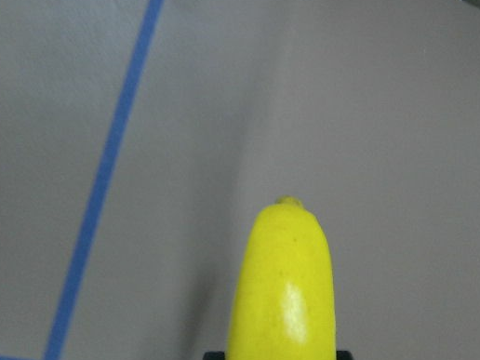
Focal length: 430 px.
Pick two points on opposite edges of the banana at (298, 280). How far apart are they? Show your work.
Actual size ≈ 3.3 cm
Edge pixels: (239, 280), (331, 280)
Size in pixels = 331 - 239 = 92 px
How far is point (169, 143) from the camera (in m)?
0.330
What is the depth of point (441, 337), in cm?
37.1
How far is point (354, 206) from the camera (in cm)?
37.0
